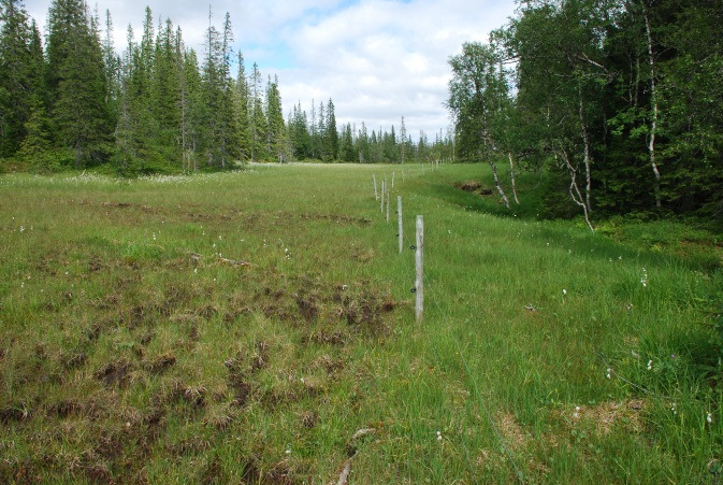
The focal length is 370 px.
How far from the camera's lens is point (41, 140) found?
123 feet

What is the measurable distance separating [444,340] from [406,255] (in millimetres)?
4679

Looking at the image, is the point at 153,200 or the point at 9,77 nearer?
the point at 153,200

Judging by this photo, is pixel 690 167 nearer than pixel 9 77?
Yes

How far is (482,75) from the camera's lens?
86.7 ft

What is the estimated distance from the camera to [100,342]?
477 cm

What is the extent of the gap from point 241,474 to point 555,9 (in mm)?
23432

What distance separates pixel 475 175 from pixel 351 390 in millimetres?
40085

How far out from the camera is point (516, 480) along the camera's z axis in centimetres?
274

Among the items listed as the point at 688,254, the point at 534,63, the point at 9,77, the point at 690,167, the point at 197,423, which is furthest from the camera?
the point at 9,77

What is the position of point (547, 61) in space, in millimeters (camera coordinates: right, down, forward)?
(9630, -9352, 19239)

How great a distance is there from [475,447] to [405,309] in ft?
10.6

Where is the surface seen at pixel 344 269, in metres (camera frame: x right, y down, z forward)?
(-0.39, 0.61, 8.42)

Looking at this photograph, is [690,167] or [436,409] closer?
[436,409]

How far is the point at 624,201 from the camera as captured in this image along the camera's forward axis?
19.0m

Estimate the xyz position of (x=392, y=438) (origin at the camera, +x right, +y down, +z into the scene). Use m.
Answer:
(0.27, 1.68, 3.19)

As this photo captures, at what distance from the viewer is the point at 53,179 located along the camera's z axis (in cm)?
2435

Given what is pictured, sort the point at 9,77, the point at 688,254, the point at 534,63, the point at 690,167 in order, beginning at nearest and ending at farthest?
the point at 688,254
the point at 690,167
the point at 534,63
the point at 9,77

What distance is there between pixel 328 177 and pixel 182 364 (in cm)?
3506

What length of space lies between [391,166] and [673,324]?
6620cm

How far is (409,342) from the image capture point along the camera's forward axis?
495 cm

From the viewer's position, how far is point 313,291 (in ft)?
22.6

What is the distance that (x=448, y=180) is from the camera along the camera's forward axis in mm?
38652
